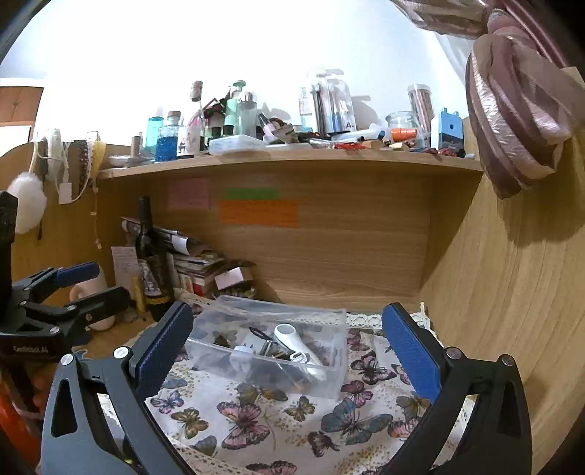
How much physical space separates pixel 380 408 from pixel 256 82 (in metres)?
0.73

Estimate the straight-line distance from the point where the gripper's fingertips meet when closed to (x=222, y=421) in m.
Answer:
0.24

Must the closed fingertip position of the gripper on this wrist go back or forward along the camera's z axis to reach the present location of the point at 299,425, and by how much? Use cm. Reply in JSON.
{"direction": "forward", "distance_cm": 10.0}

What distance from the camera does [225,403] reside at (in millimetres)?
260

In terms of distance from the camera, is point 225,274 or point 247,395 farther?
point 225,274

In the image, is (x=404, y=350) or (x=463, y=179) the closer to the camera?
(x=404, y=350)

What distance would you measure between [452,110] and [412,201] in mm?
251

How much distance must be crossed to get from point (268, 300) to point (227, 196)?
0.29 meters

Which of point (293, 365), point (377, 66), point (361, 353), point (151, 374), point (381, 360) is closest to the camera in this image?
point (151, 374)

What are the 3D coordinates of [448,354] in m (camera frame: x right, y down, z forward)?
(0.061, 0.043, 0.062)

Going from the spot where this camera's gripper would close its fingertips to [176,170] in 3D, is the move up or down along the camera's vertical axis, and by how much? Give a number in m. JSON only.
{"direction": "up", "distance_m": 0.163}

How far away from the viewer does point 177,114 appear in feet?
1.20

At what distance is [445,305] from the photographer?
333mm

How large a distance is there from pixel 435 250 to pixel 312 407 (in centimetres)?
39.0

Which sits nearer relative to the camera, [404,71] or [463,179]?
[463,179]

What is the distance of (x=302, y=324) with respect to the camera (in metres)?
0.47

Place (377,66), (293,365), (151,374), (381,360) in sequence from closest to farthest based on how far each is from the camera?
(151,374), (293,365), (381,360), (377,66)

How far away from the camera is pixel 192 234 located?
59.9 cm

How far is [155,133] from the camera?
0.43 metres

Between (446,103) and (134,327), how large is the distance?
3.007 feet

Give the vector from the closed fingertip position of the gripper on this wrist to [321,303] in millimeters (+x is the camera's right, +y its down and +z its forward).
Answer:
(88, 117, 429)

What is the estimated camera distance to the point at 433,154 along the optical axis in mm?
240

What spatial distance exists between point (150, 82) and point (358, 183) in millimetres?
789

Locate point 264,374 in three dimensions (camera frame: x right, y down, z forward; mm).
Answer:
(-32, 190, 287)

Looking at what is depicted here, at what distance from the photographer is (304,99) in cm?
41.7

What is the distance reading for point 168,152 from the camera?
1.192ft

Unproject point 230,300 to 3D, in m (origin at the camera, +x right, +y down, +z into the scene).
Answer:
(-0.118, 0.120, 0.451)
